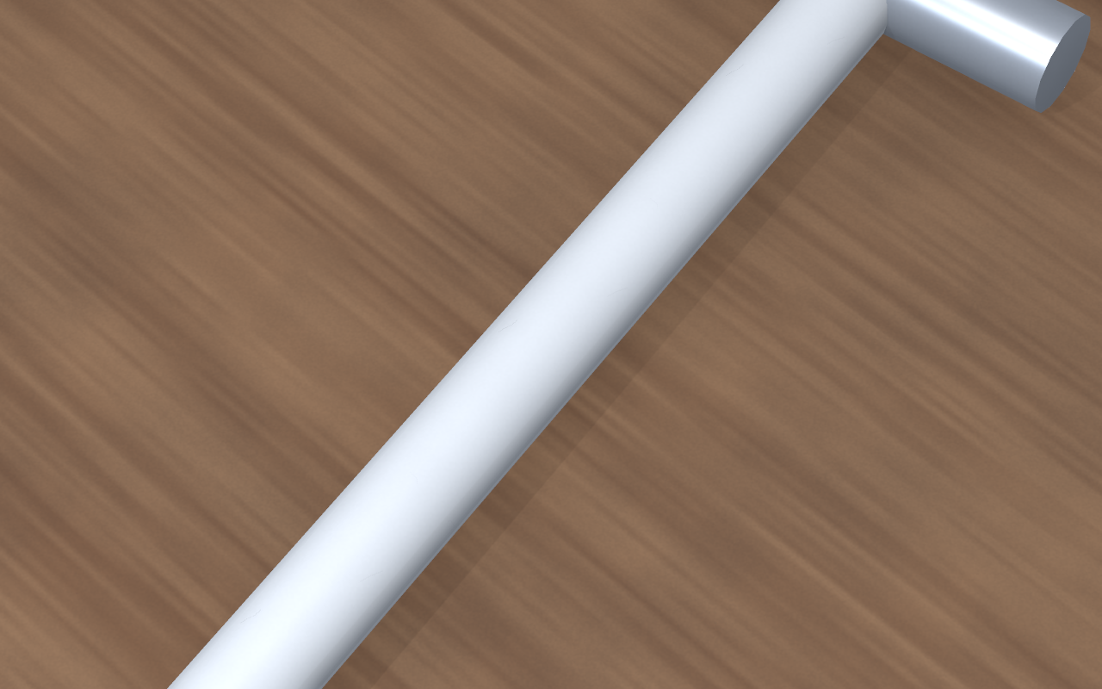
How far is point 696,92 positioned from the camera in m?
0.768

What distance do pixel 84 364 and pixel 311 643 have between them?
10.9 cm

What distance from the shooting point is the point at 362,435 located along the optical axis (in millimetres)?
709

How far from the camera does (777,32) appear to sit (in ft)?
2.446

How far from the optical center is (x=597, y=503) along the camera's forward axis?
27.43 inches

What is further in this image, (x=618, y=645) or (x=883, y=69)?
(x=883, y=69)

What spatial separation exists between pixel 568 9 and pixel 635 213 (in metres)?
0.092

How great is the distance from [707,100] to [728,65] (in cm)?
1.3

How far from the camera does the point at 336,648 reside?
65.6cm

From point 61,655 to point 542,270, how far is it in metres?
0.141

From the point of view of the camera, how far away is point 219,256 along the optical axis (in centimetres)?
74.0

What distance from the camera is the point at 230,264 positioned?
738mm

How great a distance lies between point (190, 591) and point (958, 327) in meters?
0.191

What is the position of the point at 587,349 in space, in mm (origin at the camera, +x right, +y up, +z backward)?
(8, -1, -699)

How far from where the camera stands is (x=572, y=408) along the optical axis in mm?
712

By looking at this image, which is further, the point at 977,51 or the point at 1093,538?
the point at 977,51

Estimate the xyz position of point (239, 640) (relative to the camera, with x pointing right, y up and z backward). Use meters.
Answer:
(-0.066, -0.063, -0.648)

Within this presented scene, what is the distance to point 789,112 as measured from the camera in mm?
738

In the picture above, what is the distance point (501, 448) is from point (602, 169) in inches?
3.93

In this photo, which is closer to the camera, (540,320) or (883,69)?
(540,320)

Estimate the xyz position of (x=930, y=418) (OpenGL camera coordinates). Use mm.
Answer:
(88, -17, -709)
